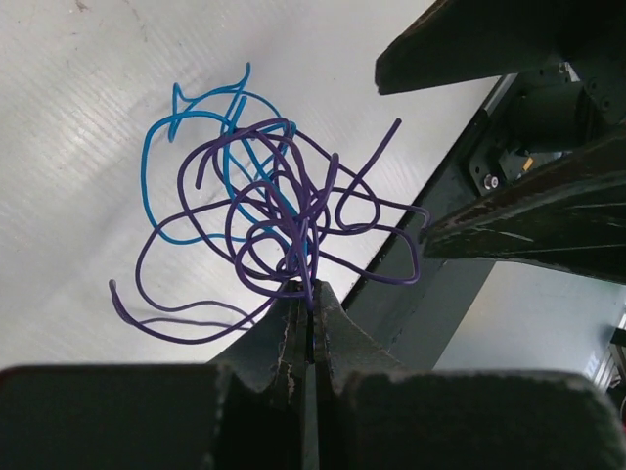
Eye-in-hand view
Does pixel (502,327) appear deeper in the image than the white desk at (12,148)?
yes
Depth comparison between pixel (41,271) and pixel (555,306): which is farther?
Looks like pixel (555,306).
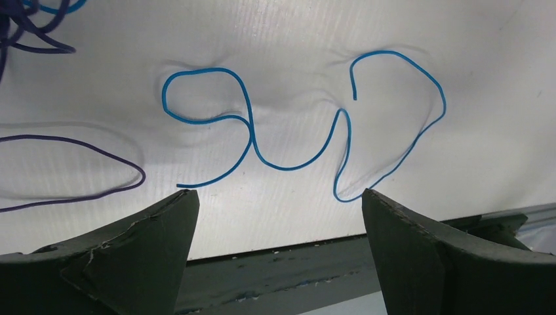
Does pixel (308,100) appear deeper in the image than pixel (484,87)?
no
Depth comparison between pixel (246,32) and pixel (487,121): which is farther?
Looks like pixel (487,121).
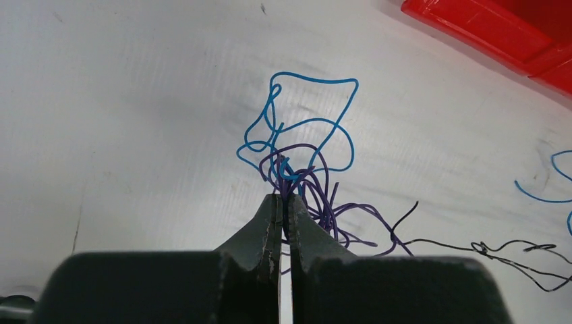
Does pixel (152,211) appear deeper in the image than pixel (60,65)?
yes
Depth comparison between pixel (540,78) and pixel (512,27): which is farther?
Looks like pixel (540,78).
